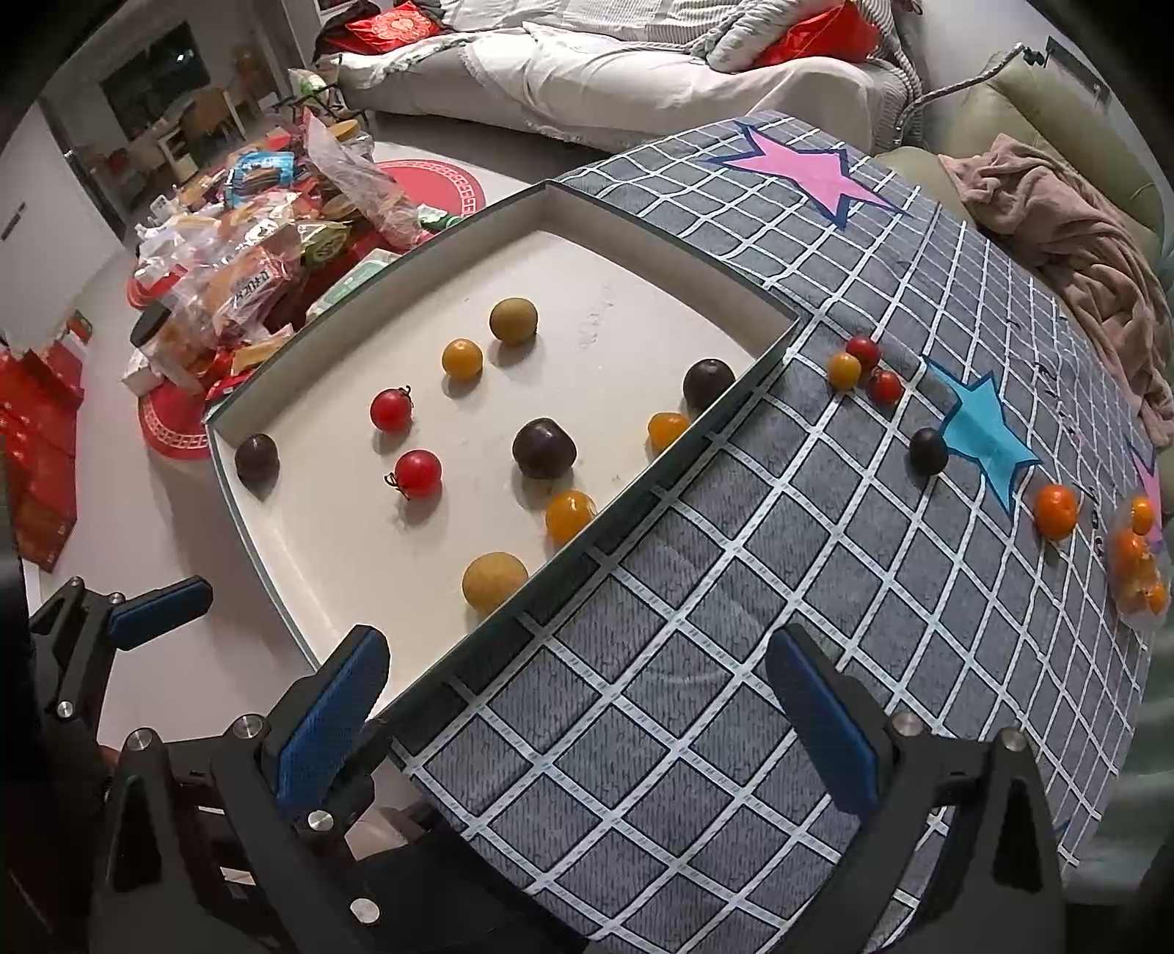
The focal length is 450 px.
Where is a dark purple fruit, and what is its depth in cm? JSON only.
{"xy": [544, 452], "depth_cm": 19.8}
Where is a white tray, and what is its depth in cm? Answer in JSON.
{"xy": [629, 306], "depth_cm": 25.4}
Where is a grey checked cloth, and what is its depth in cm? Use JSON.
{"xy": [617, 753], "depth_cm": 17.1}
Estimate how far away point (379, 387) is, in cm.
24.2
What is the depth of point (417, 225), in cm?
56.9
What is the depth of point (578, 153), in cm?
122.6
